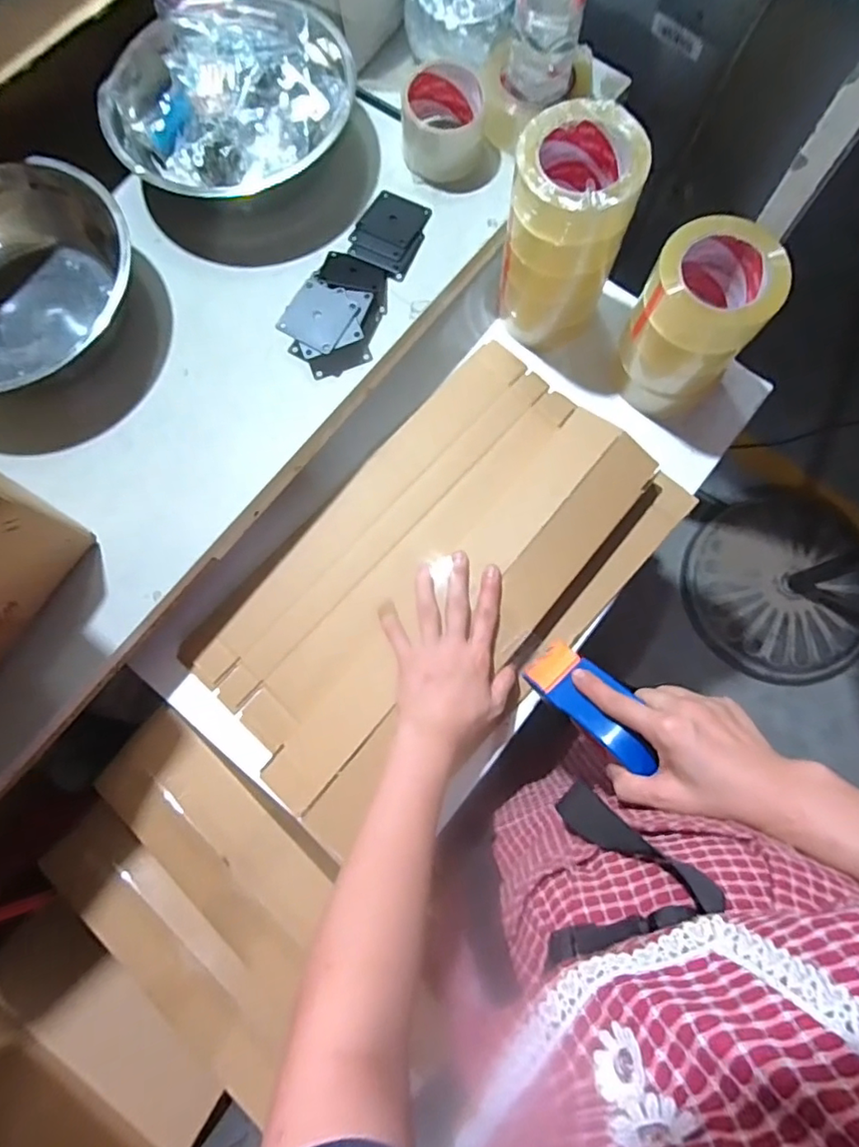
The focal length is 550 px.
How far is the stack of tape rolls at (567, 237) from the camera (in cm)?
56.3
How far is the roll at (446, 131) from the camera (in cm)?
57.7
